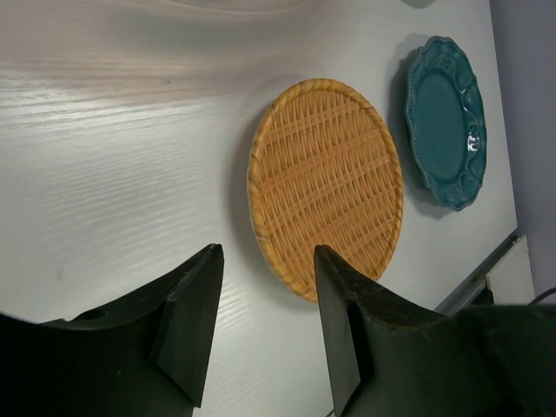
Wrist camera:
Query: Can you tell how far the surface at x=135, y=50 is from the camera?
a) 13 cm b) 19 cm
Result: b)
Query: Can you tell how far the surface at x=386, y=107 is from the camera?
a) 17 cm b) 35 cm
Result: b)
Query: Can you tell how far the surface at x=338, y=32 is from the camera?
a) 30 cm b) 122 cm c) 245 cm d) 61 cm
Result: a)
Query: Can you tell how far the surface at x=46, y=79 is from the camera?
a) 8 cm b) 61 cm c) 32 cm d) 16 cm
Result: d)
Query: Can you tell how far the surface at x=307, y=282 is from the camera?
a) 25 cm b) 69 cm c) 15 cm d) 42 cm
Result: a)
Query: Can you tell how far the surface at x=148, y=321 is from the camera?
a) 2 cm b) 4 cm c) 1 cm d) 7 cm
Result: d)
